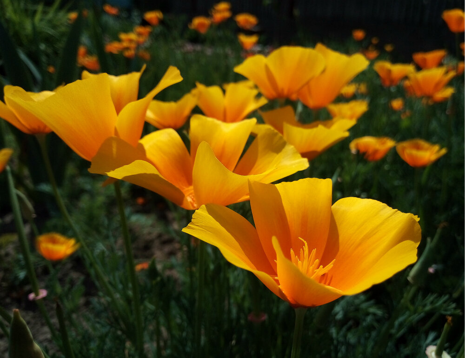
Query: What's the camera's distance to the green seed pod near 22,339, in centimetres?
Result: 16.4 cm
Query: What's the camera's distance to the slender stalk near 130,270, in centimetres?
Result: 21.0 cm
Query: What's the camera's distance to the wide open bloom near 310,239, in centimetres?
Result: 18.1 cm
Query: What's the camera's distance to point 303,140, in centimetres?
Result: 22.8 cm
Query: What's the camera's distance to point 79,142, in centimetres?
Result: 18.8 cm
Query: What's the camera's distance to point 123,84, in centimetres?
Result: 20.7 cm
